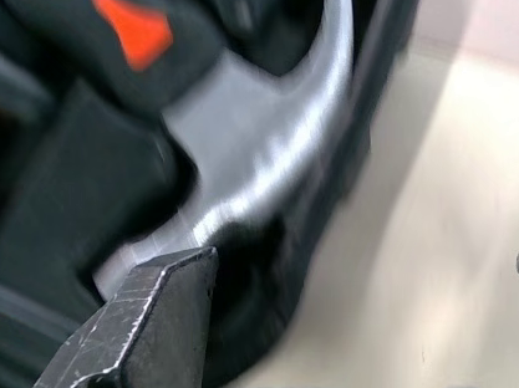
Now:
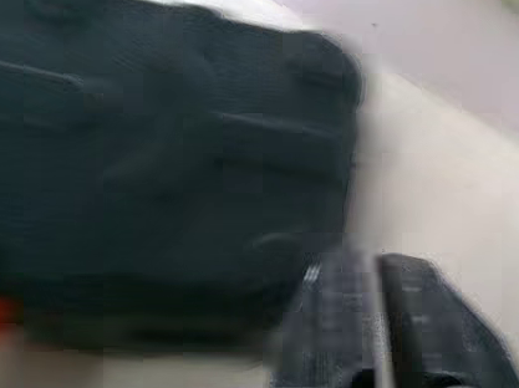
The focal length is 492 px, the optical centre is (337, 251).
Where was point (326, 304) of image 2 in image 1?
moved
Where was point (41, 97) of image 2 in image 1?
out of view
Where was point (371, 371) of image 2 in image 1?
on the gripper
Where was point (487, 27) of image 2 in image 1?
out of view
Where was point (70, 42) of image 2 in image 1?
out of view
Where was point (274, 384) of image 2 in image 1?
on the gripper
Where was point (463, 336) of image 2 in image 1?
on the gripper
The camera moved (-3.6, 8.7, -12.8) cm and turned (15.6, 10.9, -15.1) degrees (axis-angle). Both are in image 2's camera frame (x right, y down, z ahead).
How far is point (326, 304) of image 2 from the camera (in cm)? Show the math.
Same point in image 1: it moved, so can't triangulate
Depth by eye ≈ 8.2 cm
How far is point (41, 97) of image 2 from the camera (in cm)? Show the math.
Same point in image 1: out of view, so can't triangulate
Depth by eye ≈ 16.4 cm
